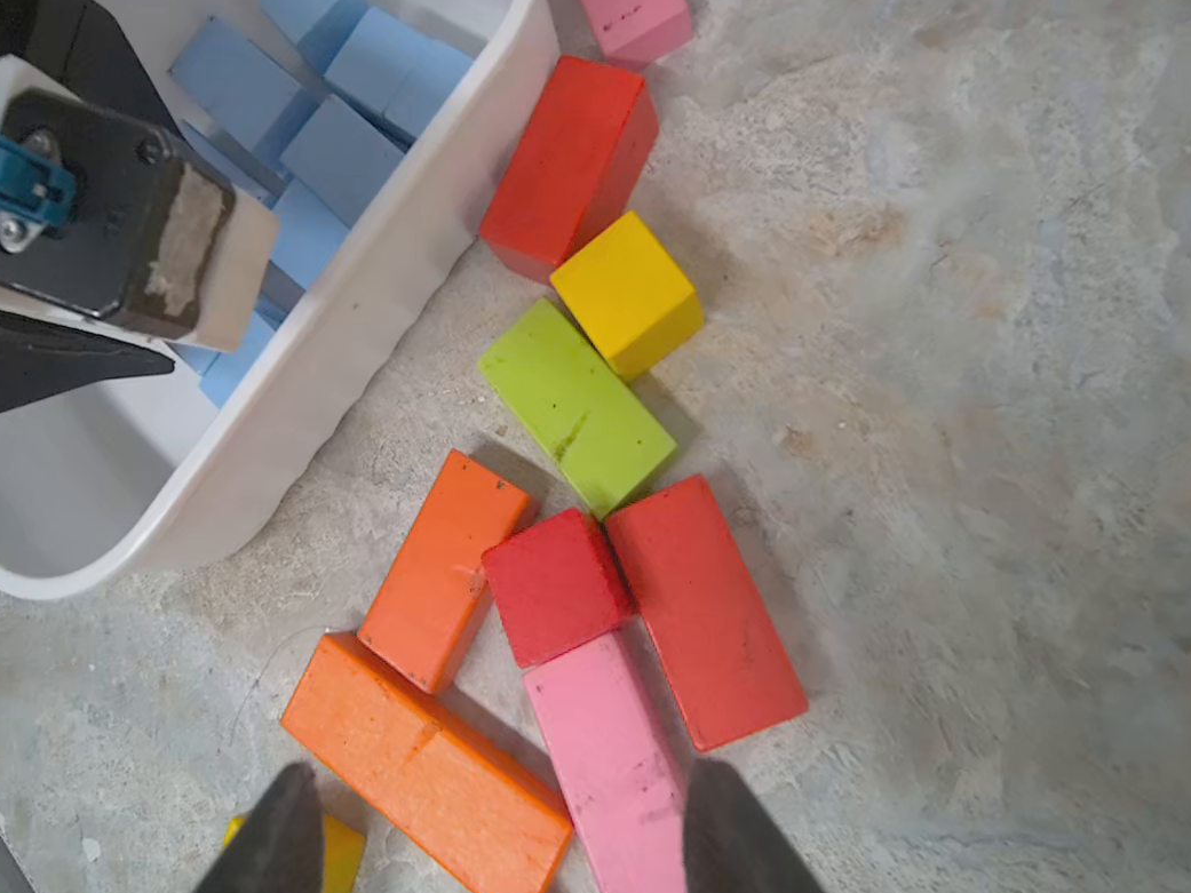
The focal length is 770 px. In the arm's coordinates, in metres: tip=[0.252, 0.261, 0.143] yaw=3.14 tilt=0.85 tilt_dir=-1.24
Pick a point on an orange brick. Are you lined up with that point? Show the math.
Orange brick: at (421, 772)
Where the gripper would land if lowered straight down: (664, 715)
Offset right in the image ≈ -0.069 m
Offset up in the image ≈ -0.016 m
Image right, in the arm's axes = (cos(yaw), sin(yaw)) = (cos(3.14), sin(3.14)) = (-1.000, 0.002)
Image up, in the arm's axes = (-sin(yaw), cos(yaw)) = (-0.002, -1.000)
Move = offset right × image right + offset up × image up = -0.069 × (-1.000, 0.002) + (-0.016) × (-0.002, -1.000) = (0.069, 0.016) m
Target = tip + move = (0.252, 0.261) + (0.069, 0.016) = (0.321, 0.277) m
Distance to move = √(0.069² + 0.016²) = 0.071 m
Lined up (within 0.02 m)? 0.071 ≥ 0.02, so no
